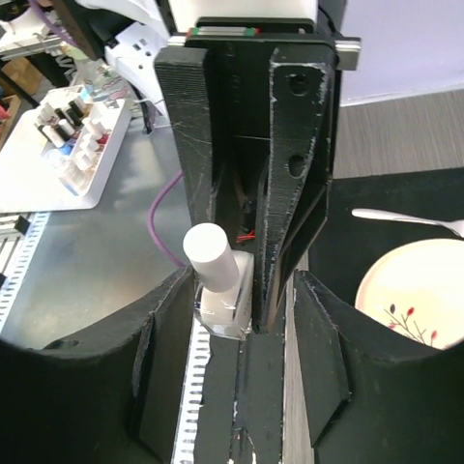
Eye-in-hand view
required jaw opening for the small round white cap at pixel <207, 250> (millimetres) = 15
